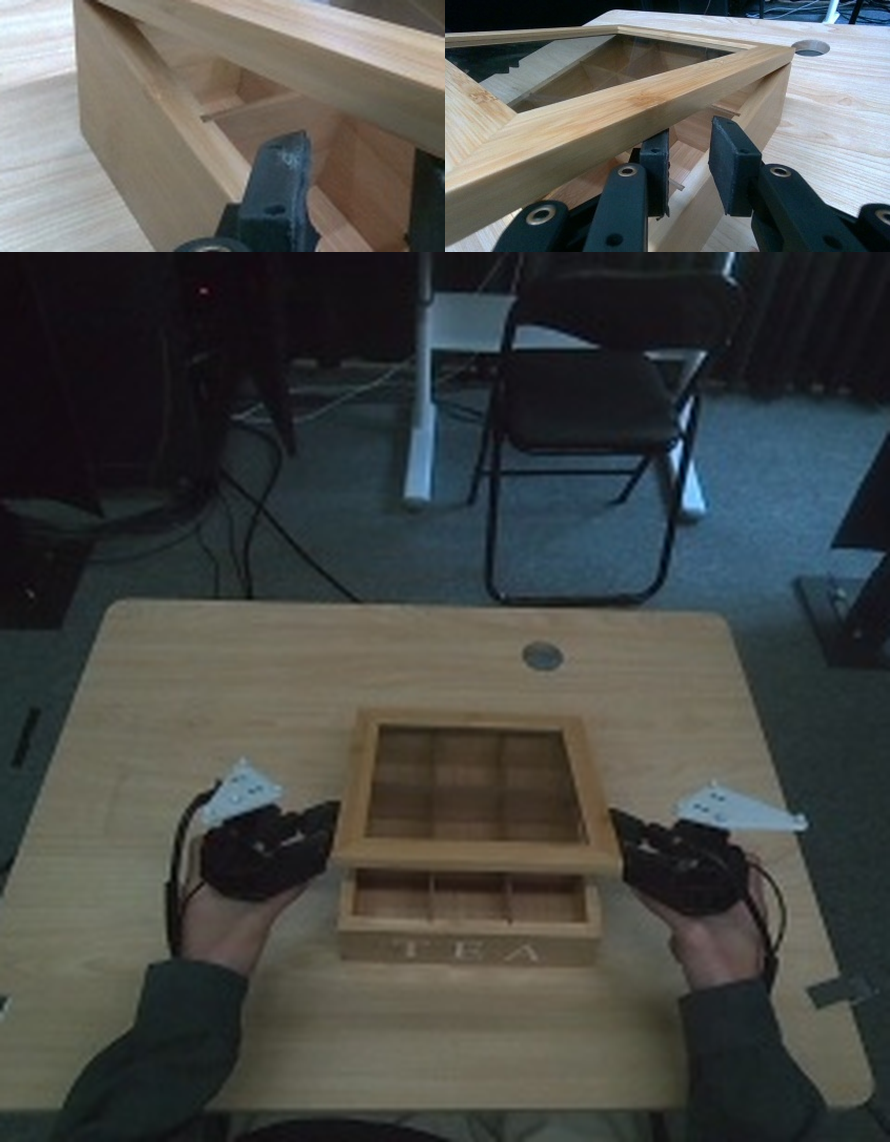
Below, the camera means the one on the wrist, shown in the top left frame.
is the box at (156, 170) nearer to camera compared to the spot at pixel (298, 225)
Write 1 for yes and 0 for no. 0
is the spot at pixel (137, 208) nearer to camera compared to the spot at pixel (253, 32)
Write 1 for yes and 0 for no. 0
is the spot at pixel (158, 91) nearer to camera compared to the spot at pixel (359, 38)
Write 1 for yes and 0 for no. 0
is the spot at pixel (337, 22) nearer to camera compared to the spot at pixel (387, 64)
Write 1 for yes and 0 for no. 0
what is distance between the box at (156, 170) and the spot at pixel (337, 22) 9.3 cm
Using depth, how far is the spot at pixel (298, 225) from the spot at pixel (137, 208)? 15.1 cm
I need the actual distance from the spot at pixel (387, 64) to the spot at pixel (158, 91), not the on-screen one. 9.9 cm
